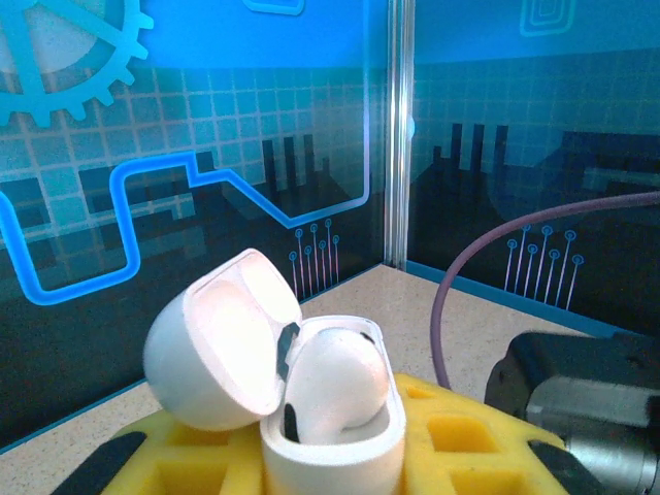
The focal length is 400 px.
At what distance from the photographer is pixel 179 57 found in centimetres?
51.5

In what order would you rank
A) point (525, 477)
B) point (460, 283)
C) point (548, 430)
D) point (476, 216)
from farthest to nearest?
point (460, 283), point (476, 216), point (548, 430), point (525, 477)

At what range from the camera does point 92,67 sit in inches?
17.75

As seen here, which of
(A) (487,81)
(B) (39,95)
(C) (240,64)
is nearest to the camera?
(B) (39,95)

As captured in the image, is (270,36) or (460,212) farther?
(460,212)

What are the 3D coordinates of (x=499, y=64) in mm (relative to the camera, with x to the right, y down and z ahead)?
(281, -302, 660)

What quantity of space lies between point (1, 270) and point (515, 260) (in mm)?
764

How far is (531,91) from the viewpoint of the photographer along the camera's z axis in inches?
25.04

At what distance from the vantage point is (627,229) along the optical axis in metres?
0.596

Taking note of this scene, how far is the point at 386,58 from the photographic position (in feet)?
2.526

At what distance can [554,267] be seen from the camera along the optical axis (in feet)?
2.265

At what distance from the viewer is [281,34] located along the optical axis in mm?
608

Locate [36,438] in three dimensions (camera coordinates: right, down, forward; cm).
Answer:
(-34.5, 22.6, 46.7)

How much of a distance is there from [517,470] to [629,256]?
70.0cm

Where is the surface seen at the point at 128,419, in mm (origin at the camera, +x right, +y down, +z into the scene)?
(-248, 212, 489)

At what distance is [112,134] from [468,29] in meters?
0.586

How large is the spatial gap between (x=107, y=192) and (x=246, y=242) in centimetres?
22.3

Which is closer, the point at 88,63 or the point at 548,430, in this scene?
the point at 548,430

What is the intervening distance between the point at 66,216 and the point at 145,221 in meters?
0.092

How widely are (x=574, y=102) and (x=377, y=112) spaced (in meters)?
0.339

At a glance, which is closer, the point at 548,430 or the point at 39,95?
the point at 548,430

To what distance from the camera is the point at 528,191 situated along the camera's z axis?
0.686 metres

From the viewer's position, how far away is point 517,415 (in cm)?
17.6
